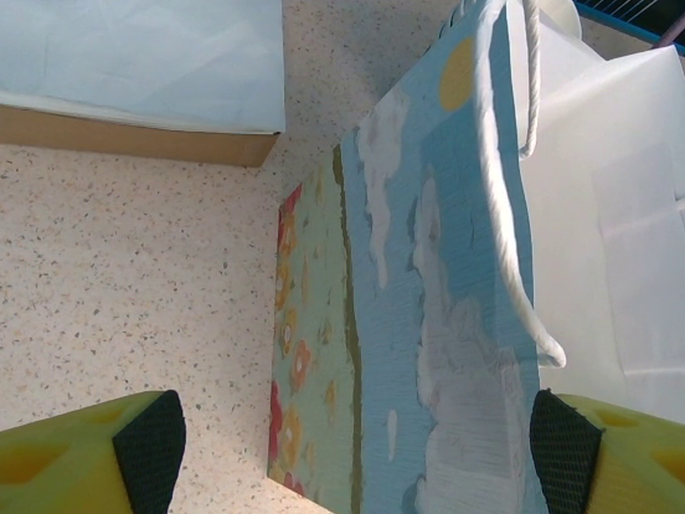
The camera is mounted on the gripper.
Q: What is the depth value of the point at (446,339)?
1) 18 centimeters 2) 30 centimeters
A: 1)
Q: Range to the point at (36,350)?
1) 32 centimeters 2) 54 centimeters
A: 1)
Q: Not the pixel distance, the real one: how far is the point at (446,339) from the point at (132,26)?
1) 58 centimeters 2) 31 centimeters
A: 2)
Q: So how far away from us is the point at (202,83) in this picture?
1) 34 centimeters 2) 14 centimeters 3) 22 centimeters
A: 1)
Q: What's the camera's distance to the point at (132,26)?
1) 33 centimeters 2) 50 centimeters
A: 1)
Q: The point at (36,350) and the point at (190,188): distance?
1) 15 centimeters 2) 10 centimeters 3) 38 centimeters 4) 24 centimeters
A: 1)
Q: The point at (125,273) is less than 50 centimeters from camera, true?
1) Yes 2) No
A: 1)
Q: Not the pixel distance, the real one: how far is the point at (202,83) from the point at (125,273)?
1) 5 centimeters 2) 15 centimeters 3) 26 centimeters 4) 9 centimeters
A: 2)
